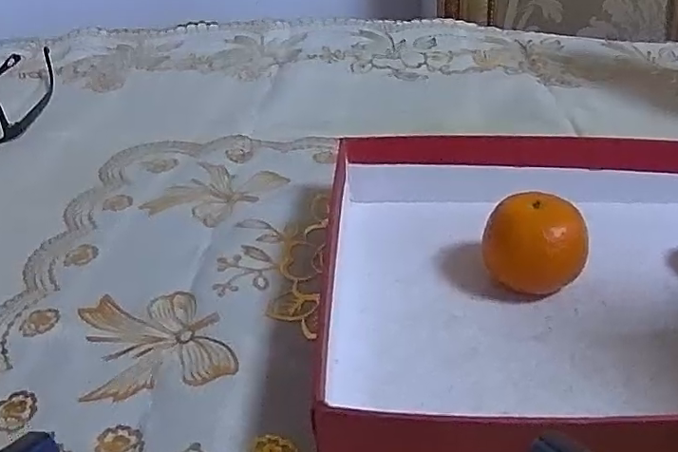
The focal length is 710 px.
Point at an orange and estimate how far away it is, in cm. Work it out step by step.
Pixel: (535, 242)
Edge pixels: (535, 192), (535, 295)
Apparent size = 295 − 192 = 103 px
True size ≈ 4.2 cm
Depth = focal length × true size ÷ apparent size = 710 × 4.2 ÷ 103 = 29.0 cm
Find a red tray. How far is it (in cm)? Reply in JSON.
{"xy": [440, 375], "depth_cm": 24.6}
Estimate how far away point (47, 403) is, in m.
0.243
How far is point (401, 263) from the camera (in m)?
0.308
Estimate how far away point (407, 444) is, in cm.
19.2
